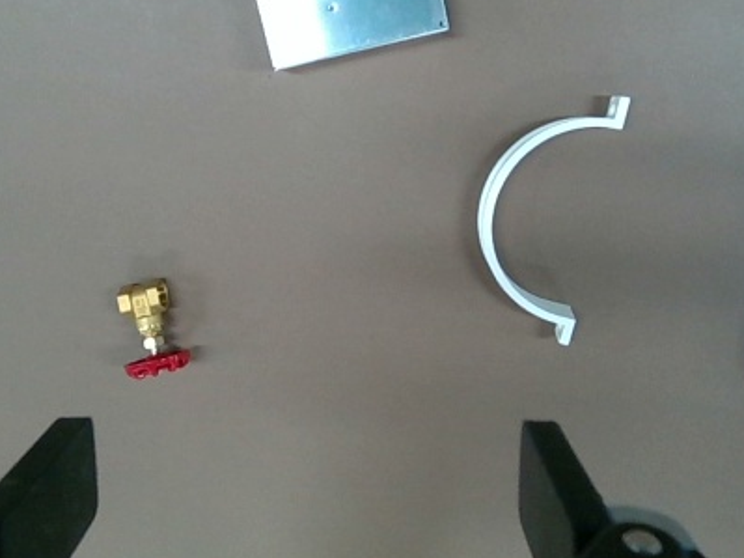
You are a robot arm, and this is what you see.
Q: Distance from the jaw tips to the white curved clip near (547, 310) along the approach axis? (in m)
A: 0.40 m
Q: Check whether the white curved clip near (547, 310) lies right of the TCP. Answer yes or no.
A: yes
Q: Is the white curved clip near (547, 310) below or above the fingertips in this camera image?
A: above
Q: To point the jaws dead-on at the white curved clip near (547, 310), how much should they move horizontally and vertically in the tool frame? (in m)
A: right: 0.16 m, down: 0.07 m
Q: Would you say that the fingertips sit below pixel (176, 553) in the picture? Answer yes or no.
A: no
